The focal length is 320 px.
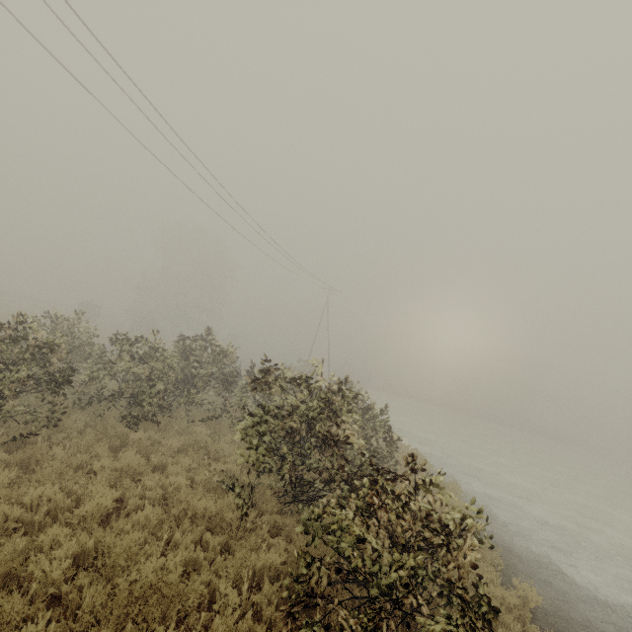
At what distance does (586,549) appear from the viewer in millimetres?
11125

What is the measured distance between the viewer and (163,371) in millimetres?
10891

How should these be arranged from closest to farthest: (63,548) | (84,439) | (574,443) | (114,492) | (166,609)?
(166,609)
(63,548)
(114,492)
(84,439)
(574,443)

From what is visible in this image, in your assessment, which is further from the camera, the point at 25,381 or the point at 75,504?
the point at 25,381

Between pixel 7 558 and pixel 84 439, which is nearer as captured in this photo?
pixel 7 558

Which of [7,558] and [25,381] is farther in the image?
[25,381]

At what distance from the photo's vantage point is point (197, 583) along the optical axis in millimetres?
4934

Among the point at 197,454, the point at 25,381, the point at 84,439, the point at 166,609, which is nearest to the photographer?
the point at 166,609

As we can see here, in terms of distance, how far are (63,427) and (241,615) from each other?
7.51m

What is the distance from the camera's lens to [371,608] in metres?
3.32

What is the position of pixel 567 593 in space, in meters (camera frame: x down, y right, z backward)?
(6.92, 6.25, -7.86)

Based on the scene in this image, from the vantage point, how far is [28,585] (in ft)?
13.8

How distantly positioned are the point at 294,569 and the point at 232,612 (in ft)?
4.18

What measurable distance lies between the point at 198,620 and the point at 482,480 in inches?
645

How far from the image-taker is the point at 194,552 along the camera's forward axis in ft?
18.2

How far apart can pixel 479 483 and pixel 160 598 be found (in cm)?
1612

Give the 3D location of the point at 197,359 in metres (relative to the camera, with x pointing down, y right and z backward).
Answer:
(1.76, -4.74, -12.69)
